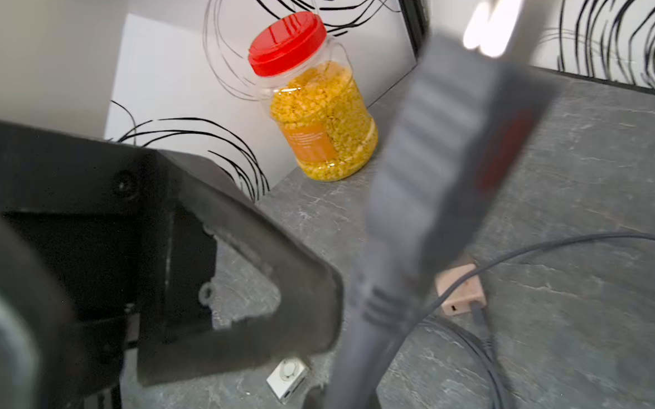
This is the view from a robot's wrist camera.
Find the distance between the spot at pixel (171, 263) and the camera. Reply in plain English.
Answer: From where the picture was taken, the spot at pixel (171, 263) is about 11.3 cm away.
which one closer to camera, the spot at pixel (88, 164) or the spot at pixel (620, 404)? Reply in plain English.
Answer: Between the spot at pixel (88, 164) and the spot at pixel (620, 404), the one closer to the camera is the spot at pixel (88, 164).
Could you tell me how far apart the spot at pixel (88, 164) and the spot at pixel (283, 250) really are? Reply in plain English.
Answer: The spot at pixel (283, 250) lies at a distance from the spot at pixel (88, 164) of about 6.4 cm.
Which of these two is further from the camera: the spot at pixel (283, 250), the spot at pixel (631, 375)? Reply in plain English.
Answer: Between the spot at pixel (283, 250) and the spot at pixel (631, 375), the more distant from the lens is the spot at pixel (631, 375).
